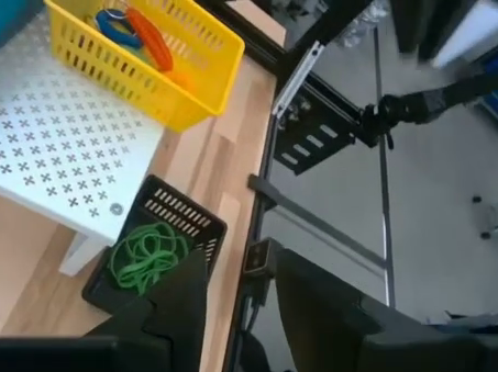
Is the yellow basket seen at [206, 47] situated farther than 30 in from the tips of the gripper's fingers, straight-line? Write 1 for yes and 0 for no.
Answer:
0
if the black basket seen at [162, 204] stays where it is, does the gripper have to go left to line up with it? Write 1 for yes and 0 for no.
Answer:
1
Quick check: if the gripper pushes 8.7 in straight ahead, do the fingertips stop short of the black basket seen at [162, 204]? Write 1 for yes and 0 for no.
Answer:
1
In this photo, which way must the black basket seen at [162, 204] travel vertically to reach the yellow basket seen at [206, 47]: up or down?
Answer:
up
